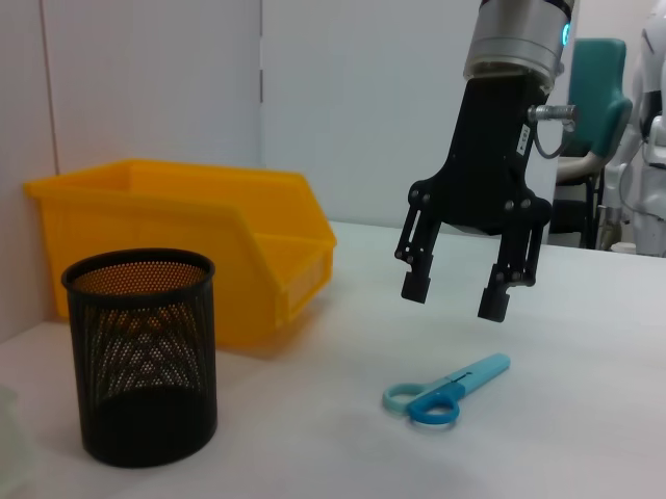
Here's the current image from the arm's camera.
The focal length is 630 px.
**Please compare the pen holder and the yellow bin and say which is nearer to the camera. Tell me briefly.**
Pretty sure it's the pen holder.

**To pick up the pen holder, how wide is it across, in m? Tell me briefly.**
Just about 0.075 meters.

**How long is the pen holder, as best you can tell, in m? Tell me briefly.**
I'd put the pen holder at 0.128 meters.

